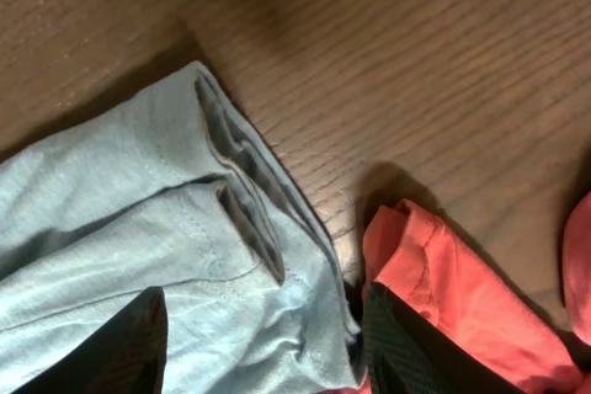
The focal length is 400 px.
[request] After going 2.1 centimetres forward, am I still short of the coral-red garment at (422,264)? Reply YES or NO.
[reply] YES
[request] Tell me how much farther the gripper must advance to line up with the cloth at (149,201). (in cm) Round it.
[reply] Approximately 6 centimetres.
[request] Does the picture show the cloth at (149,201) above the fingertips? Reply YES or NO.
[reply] YES.
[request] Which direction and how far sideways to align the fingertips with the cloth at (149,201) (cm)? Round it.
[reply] Something like 4 centimetres to the left.
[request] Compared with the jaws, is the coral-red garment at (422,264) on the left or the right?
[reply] For the coral-red garment at (422,264), it's right.
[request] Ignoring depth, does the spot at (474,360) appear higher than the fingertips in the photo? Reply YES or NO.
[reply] NO.
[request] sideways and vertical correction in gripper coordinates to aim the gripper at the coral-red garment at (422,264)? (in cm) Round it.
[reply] It's 6 centimetres to the right and 2 centimetres down.
